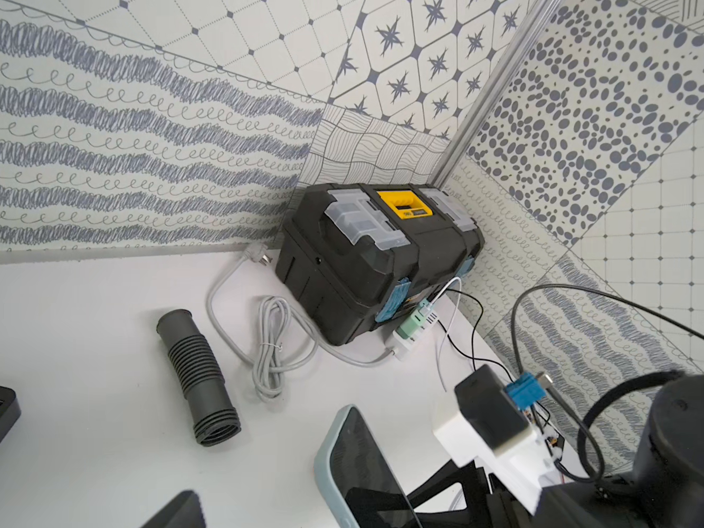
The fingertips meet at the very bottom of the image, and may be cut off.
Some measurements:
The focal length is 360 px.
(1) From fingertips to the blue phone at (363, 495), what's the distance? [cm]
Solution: Looks like 14.1 cm.
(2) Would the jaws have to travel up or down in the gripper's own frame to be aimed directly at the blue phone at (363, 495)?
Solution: Move down.
